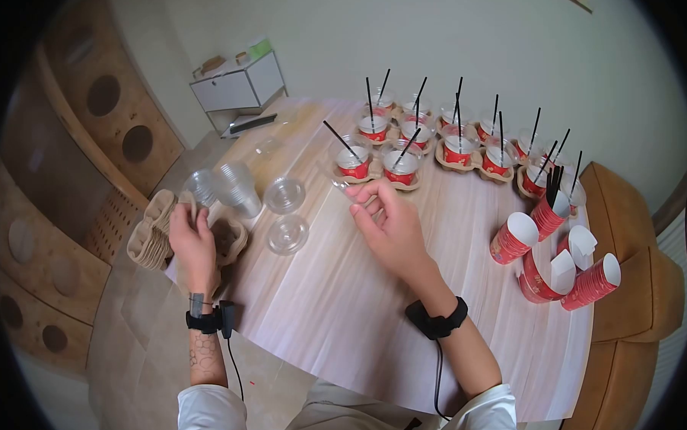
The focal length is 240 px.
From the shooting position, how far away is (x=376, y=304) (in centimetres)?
41.0

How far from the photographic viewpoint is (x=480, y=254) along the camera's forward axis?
42.7cm

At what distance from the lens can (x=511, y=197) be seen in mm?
487

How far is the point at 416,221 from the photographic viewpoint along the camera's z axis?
0.28 metres

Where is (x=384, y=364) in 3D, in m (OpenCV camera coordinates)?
(0.071, 0.263, 0.348)

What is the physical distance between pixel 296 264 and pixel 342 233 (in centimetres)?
11.8

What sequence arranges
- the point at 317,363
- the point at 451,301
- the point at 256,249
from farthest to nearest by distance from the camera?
the point at 256,249
the point at 317,363
the point at 451,301

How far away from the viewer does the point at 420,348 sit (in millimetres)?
355

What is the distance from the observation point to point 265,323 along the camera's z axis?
41.5cm

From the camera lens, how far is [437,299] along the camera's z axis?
10.70 inches

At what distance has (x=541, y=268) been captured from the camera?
0.38 meters

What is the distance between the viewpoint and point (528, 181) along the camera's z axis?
0.44 metres

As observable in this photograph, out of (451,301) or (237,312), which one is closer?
(451,301)

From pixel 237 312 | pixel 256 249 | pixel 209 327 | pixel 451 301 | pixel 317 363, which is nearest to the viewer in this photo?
pixel 451 301

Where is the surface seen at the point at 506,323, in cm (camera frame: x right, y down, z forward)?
(31.8, 20.9, 33.8)

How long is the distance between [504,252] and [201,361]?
1.932 ft

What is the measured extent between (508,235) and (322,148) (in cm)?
51.9

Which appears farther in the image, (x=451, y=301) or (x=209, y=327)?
(x=209, y=327)

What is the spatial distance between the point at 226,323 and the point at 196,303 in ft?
0.27

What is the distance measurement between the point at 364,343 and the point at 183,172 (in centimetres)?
248.6

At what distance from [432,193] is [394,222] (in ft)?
0.97

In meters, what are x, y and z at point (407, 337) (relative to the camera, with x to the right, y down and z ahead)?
(0.114, 0.219, 0.368)

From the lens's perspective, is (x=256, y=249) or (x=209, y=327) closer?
(x=209, y=327)
